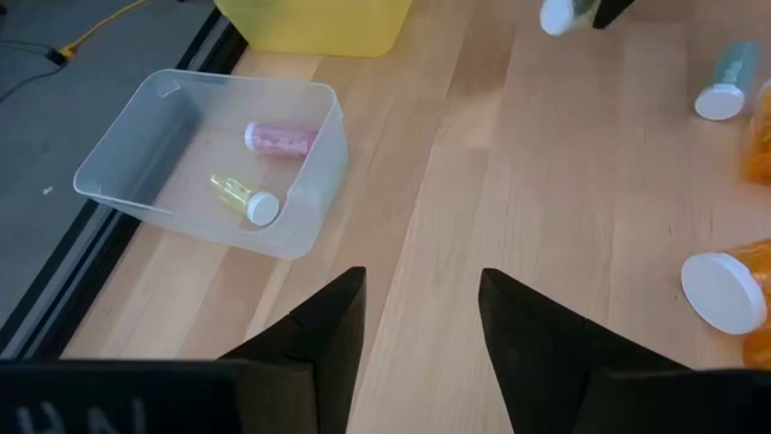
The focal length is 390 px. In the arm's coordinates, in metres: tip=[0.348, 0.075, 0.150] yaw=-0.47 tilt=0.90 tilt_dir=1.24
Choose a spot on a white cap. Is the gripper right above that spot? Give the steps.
White cap: pixel (724, 293)
Where the gripper would land: (450, 381)
Gap right in the image ≈ 0.153 m
Gap up in the image ≈ 0.034 m
Image right, in the arm's axes = (cos(yaw), sin(yaw)) = (cos(-0.47), sin(-0.47)) = (0.892, -0.453)
Image up, in the arm's axes = (-sin(yaw), cos(yaw)) = (0.453, 0.892)
Move = gap right · image right + gap up · image up = 0.153 · (0.892, -0.453) + 0.034 · (0.453, 0.892) = (0.152, -0.039) m
New position = tip + move = (0.348, 0.075) + (0.152, -0.039) = (0.500, 0.036) m
Length of the move = √(0.152² + (-0.039)²) = 0.157 m
Lined up (within 0.02 m)? 0.157 ≥ 0.02, so no
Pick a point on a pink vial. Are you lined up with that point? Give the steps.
Pink vial: pixel (274, 140)
Where the gripper would land: (450, 381)
Gap right in the image ≈ -0.134 m
Gap up in the image ≈ 0.195 m
Image right, in the arm's axes = (cos(yaw), sin(yaw)) = (cos(-0.47), sin(-0.47)) = (0.892, -0.453)
Image up, in the arm's axes = (-sin(yaw), cos(yaw)) = (0.453, 0.892)
Move = gap right · image right + gap up · image up = -0.134 · (0.892, -0.453) + 0.195 · (0.453, 0.892) = (-0.031, 0.235) m
New position = tip + move = (0.348, 0.075) + (-0.031, 0.235) = (0.317, 0.310) m
Length of the move = √((-0.031)² + 0.235²) = 0.237 m
Lined up (within 0.02 m)? 0.237 ≥ 0.02, so no
